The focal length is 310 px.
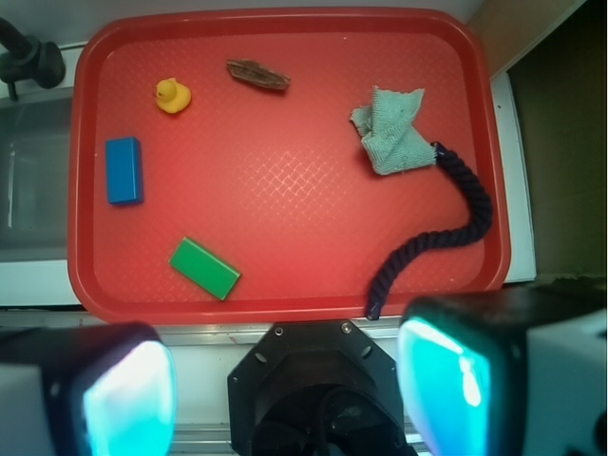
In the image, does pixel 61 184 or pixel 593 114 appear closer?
pixel 593 114

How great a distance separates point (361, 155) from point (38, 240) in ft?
1.145

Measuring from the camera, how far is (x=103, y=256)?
0.297 meters

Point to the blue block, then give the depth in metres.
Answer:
[124,171], 0.293 metres

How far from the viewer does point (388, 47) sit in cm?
32.0

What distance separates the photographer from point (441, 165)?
0.304m

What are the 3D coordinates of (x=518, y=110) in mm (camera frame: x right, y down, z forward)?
(252, -134, 324)

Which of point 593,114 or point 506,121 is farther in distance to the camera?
point 506,121

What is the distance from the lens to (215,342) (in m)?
0.302

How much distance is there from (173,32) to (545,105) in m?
0.384

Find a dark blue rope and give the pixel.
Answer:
[449, 237]

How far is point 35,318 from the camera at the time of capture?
1.004 ft

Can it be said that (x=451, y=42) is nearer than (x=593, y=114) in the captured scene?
No

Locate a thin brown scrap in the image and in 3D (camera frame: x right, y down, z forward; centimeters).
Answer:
[257, 74], at (-3.1, -15.8, 30.8)

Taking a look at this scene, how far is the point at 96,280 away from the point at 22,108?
21.8 centimetres

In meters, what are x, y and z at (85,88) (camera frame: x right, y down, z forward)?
(-0.205, -0.145, 0.300)

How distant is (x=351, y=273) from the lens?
11.78 inches

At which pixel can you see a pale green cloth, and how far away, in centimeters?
(392, 132), 28.8 centimeters

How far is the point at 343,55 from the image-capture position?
1.044 ft

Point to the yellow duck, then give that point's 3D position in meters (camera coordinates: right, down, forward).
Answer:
(172, 95), at (-0.112, -0.132, 0.296)

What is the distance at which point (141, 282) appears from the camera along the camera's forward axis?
0.295 m

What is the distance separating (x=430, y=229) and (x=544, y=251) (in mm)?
129

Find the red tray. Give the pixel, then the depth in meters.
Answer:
(284, 294), 0.297 meters
